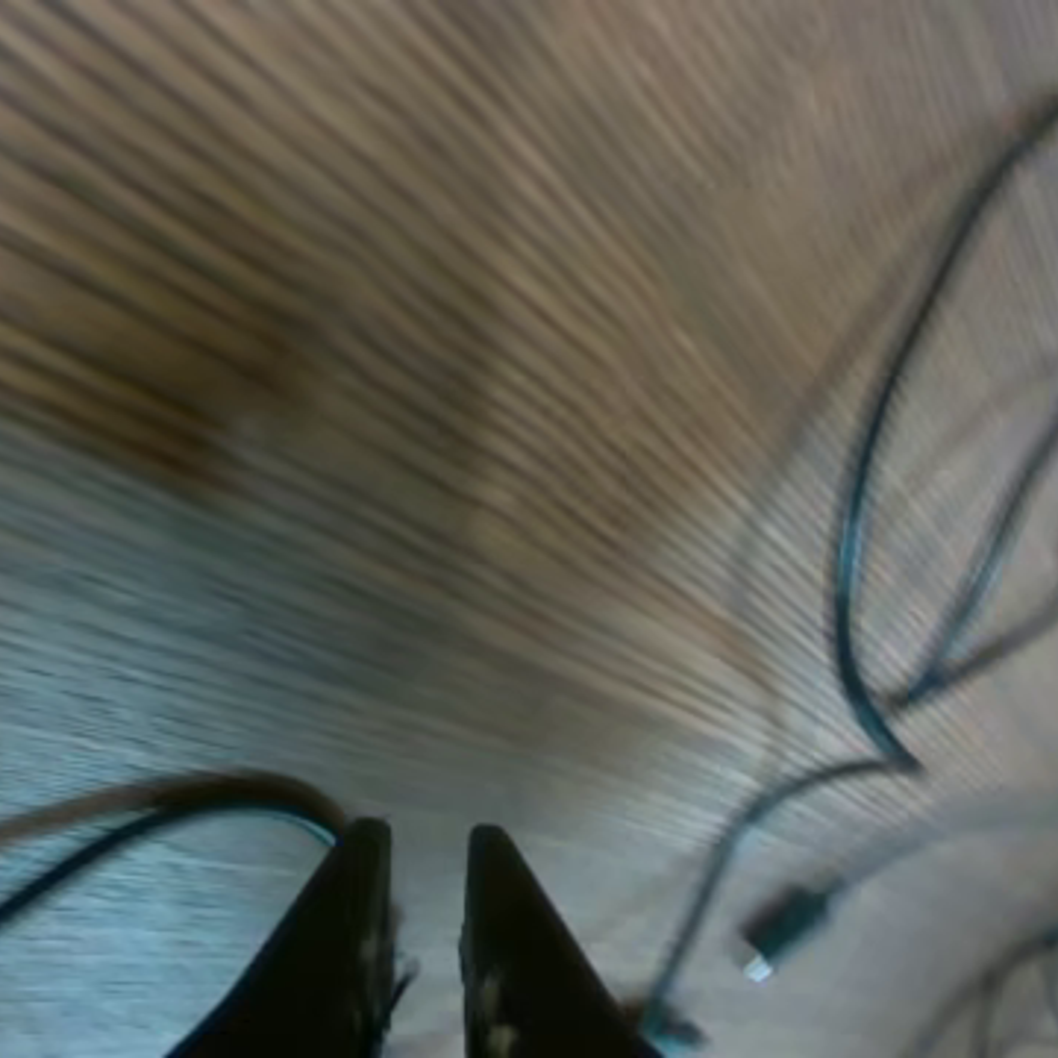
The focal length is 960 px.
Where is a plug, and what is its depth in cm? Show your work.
Pixel: (794, 915)
Edges: (745, 962), (818, 889)
Span in pixels = sqrt((818 - 745)**2 + (962 - 889)**2) = 103 px
Physical span ~ 3.1 cm
Depth = focal length * physical span / span in pixels = 960 * 3.1 / 103 = 28.9 cm
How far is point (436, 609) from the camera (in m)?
0.130
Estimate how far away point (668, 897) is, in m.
0.223
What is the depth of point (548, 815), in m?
0.174
